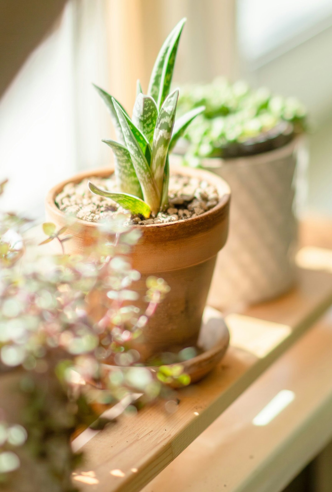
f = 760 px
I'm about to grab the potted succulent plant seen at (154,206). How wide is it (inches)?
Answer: 3.9
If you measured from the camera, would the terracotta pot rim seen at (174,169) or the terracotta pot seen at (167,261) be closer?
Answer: terracotta pot
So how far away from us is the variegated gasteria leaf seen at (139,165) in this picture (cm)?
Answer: 40.4
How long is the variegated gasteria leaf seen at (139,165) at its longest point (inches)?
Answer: 2.5
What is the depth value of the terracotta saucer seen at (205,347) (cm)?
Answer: 46.5
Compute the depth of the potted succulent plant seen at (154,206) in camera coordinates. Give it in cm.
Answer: 42.6
